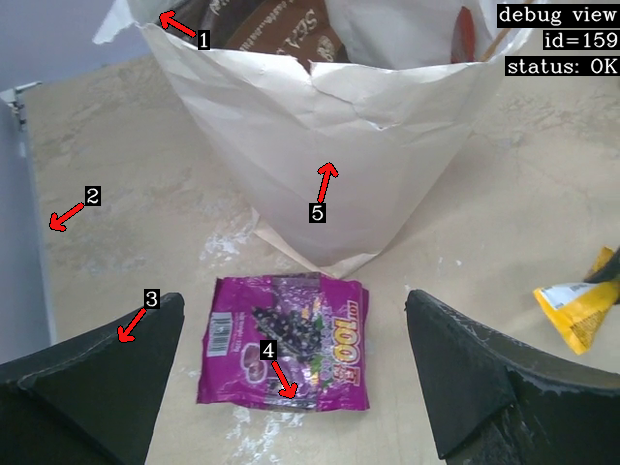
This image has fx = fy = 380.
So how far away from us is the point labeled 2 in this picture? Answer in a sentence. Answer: I'd estimate 19.3 inches.
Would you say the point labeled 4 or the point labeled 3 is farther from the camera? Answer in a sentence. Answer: I think the point labeled 4.
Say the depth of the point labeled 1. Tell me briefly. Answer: 10.5 inches, roughly.
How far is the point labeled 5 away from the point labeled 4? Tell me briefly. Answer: Estimated: 8.9 inches.
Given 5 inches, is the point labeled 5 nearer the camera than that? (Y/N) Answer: N
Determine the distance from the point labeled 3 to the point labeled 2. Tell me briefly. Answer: Roughly 19.3 inches.
